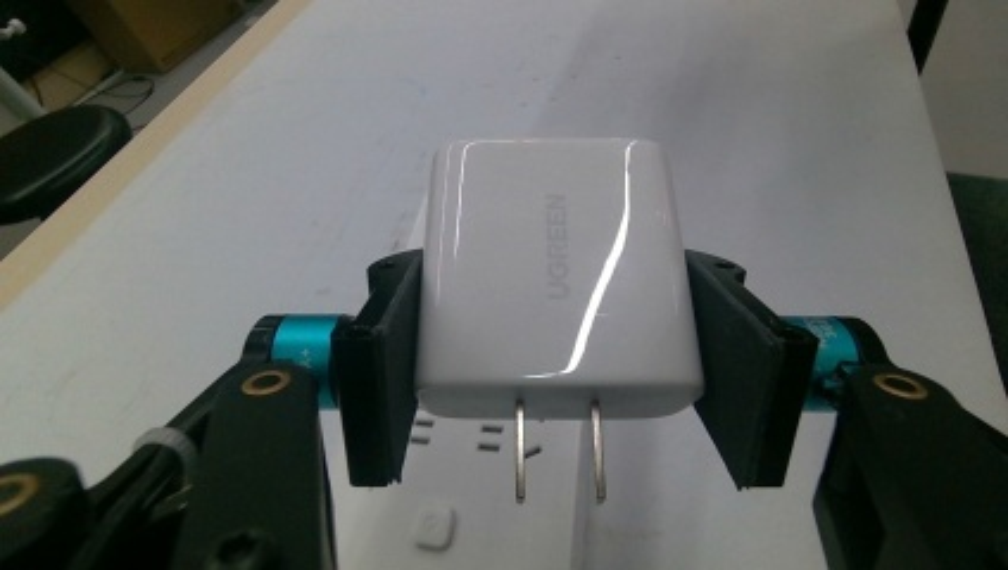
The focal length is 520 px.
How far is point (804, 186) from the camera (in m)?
0.254
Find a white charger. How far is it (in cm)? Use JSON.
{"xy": [557, 328], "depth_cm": 8.9}
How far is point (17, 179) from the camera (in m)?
1.029
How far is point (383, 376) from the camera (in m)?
0.075
